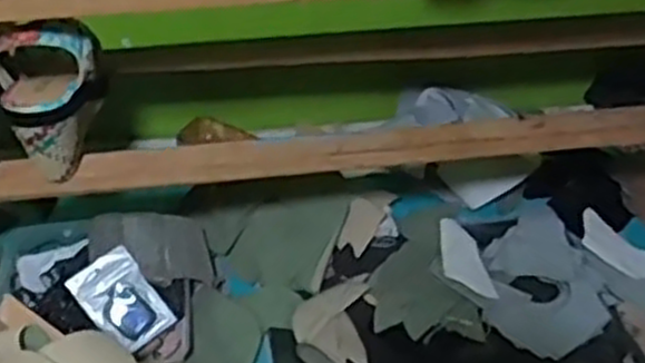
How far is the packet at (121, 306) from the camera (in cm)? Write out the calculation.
Endpoints: (90, 262), (151, 344)
Real size ~ 10.4 cm
Size in the image = sqrt((151 - 90)**2 + (344 - 262)**2) = 102 px
Focal length ~ 870 px
Depth = focal length * real size / size in the image = 870 * 10.4 / 102 = 88.7 cm
